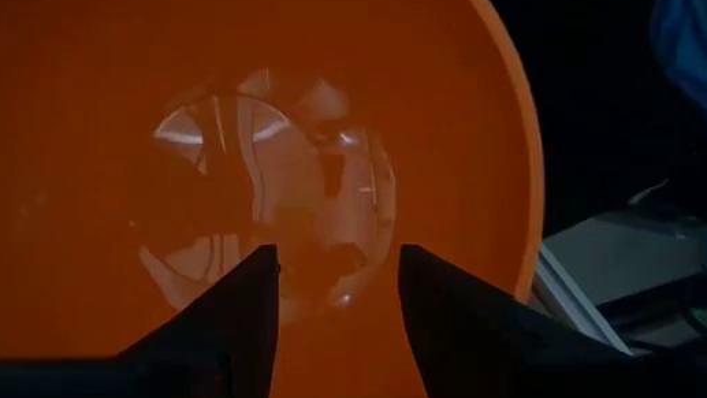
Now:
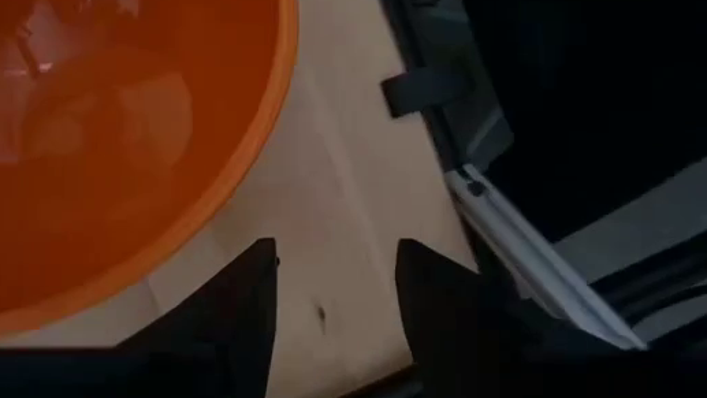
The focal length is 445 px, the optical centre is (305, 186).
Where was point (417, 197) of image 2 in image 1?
hidden
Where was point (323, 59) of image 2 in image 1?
hidden
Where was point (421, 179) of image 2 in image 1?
hidden
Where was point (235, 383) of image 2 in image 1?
on the gripper
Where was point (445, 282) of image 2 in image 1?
on the gripper
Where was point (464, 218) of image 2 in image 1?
hidden
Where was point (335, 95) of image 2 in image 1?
hidden
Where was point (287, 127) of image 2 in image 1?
hidden
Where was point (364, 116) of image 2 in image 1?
hidden
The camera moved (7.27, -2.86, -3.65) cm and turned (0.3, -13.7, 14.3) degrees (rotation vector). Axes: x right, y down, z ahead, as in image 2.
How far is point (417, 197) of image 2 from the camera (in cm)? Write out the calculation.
In image 1: hidden, so can't triangulate
Depth ≈ 29.4 cm
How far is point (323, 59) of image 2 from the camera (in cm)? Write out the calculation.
In image 1: hidden, so can't triangulate
Depth ≈ 28.5 cm
